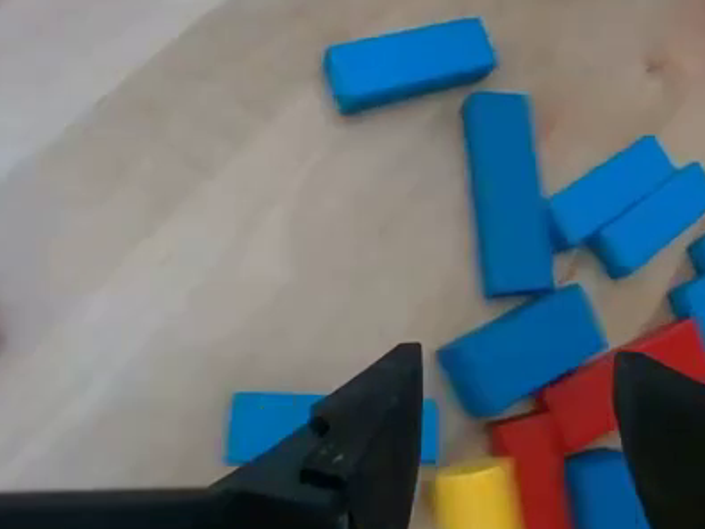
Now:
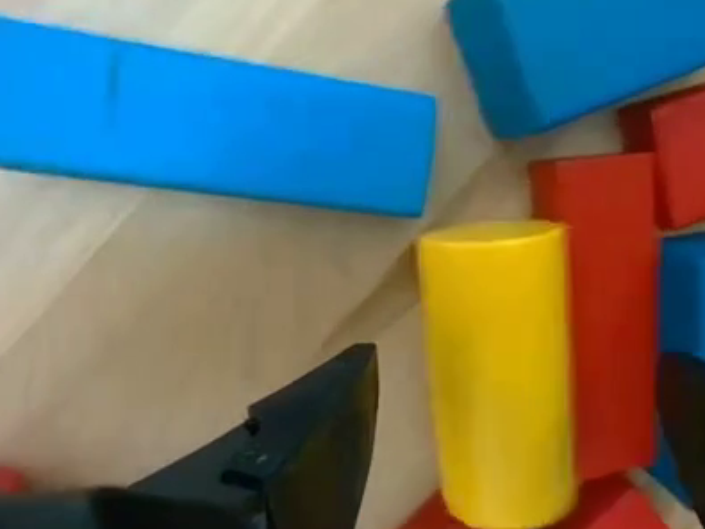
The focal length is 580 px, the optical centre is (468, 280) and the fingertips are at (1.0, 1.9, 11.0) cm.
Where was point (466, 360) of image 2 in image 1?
out of view
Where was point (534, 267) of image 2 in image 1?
[498, 484]
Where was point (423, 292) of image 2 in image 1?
[437, 508]
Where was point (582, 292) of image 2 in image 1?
[525, 495]
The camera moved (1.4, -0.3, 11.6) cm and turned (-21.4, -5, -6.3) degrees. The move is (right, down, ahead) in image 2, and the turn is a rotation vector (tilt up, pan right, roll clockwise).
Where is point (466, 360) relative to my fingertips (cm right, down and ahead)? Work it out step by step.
In image 1: out of view, so can't triangulate
Estimated depth ≈ 11.2 cm
Right of the camera = (x - centre x) · depth / focal length = (466 - 468) · 11.2 / 580 = 0.0 cm
Down from the camera = (y - centre y) · depth / focal length = (360 - 280) · 11.2 / 580 = 1.5 cm
Offset = (right, down, depth) - fingertips = (0.0, 1.5, 11.2) - (1.0, 1.9, 11.0) = (-1.0, -0.4, 0.2) cm
Between the fingers? yes
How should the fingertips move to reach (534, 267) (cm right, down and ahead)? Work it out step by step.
In image 1: (498, 484)
Lens distortion: small
Corrected for the turn = (498, 484) rotated by (21.4, 5, 6.3) degrees = (537, 265)
Shift in x = 537 - 534 = 3 px, too small to triangulate
Estimated depth ≈ 10.7 cm
Right of the camera = (x - centre x) · depth / focal length = (534 - 468) · 10.7 / 580 = 1.2 cm
Down from the camera = (y - centre y) · depth / focal length = (267 - 280) · 10.7 / 580 = -0.2 cm
Offset = (right, down, depth) - fingertips = (1.2, -0.2, 10.7) - (1.0, 1.9, 11.0) = (0.2, -2.1, -0.3) cm
Between the fingers? no
